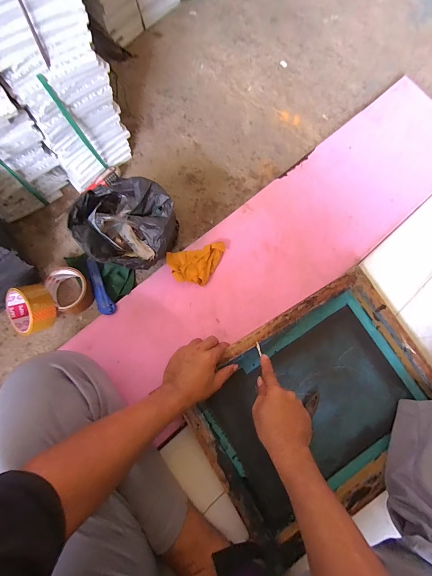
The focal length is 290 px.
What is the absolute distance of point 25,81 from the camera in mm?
440

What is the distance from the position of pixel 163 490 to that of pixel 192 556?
10.1 cm

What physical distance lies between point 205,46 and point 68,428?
917 mm

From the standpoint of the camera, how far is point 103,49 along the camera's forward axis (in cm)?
70.5

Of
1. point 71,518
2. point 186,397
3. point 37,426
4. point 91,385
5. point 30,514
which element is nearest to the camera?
point 30,514

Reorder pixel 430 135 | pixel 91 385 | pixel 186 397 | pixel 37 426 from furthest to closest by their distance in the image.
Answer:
pixel 430 135 > pixel 186 397 > pixel 91 385 > pixel 37 426

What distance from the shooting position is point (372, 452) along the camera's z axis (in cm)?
53.9

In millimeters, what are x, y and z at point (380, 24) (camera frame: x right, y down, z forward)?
(453, -723, 787)

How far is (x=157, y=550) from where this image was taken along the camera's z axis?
0.431 metres

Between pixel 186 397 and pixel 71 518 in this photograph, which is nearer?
pixel 71 518

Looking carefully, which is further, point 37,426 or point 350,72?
point 350,72

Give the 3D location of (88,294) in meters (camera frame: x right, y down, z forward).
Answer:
(-0.266, 0.013, 0.600)

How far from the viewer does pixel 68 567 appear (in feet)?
1.132

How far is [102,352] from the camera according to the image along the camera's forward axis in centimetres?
56.1

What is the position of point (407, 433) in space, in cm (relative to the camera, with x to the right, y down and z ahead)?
(33.3, 25.4, 49.9)

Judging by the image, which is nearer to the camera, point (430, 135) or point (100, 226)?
point (100, 226)

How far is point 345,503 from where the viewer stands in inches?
19.39

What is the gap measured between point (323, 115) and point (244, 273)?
1.569 ft

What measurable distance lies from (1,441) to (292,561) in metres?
0.480

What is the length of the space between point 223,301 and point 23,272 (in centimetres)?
39.9

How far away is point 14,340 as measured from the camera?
576 millimetres

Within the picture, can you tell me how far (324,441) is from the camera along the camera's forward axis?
1.785 ft

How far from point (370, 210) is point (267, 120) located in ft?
1.116
